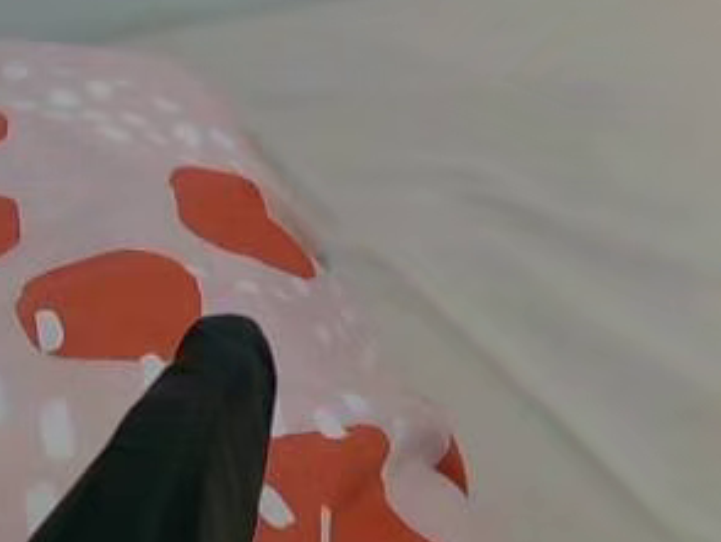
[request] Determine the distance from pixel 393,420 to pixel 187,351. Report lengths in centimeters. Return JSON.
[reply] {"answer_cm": 16.8}
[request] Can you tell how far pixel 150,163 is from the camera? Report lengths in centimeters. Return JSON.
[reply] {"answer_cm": 35.6}
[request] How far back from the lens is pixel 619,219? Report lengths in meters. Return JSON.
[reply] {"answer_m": 0.535}
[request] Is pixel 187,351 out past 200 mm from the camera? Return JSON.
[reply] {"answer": false}
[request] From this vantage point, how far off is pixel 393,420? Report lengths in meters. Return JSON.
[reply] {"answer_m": 0.263}
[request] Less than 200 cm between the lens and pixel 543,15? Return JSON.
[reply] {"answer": true}
